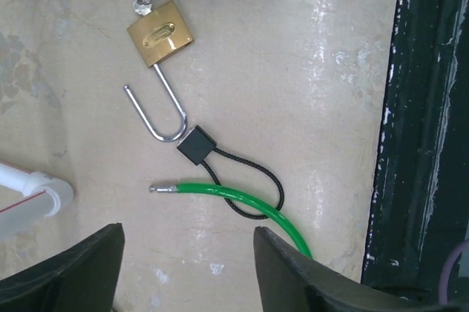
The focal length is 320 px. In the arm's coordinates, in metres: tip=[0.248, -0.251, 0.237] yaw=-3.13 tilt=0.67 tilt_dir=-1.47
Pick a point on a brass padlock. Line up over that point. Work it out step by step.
Brass padlock: pixel (159, 32)
Spot straight below the gripper: (209, 169)
Offset right in the picture ≈ -0.053 m
Offset up in the picture ≈ 0.143 m
Picture right, in the arm's axes = (cos(yaw), sin(yaw)) = (cos(-3.13), sin(-3.13)) = (-1.000, -0.012)
Picture up, in the arm's axes = (-sin(yaw), cos(yaw)) = (0.012, -1.000)
Move = offset right × picture right + offset up × picture up = -0.053 × (-1.000, -0.012) + 0.143 × (0.012, -1.000) = (0.055, -0.142) m
New position = tip + move = (0.248, -0.251) + (0.055, -0.142) = (0.303, -0.393) m
Distance to move = √(0.055² + (-0.142)²) = 0.152 m
Already lined up (within 0.02 m)? 0.152 ≥ 0.02, so no
